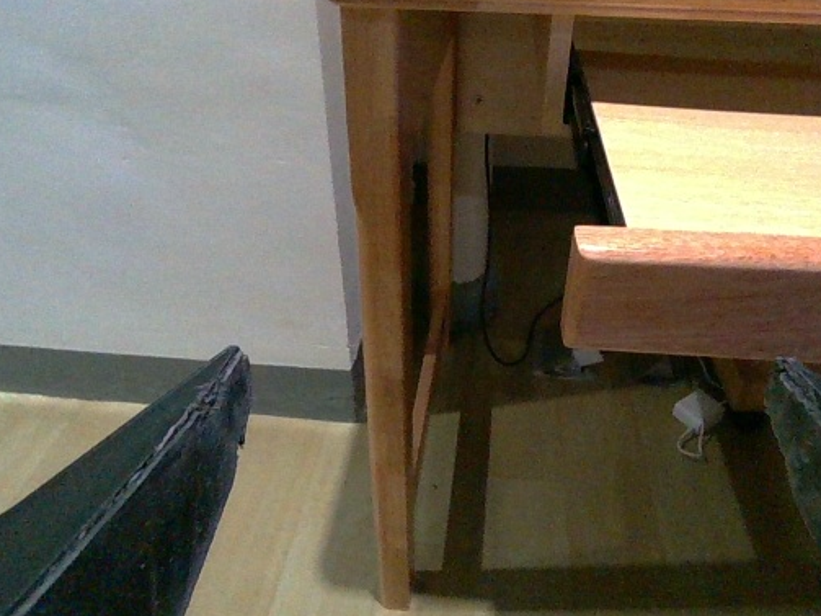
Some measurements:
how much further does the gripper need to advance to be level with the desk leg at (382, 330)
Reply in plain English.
Only counting the approach direction, the desk leg at (382, 330) is forward of the fingertip plane by 354 millimetres.
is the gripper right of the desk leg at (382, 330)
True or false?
true
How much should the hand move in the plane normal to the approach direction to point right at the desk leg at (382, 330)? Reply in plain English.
The alignment correction needed for the desk leg at (382, 330) in the gripper's frame is 64 millimetres left and 267 millimetres down.
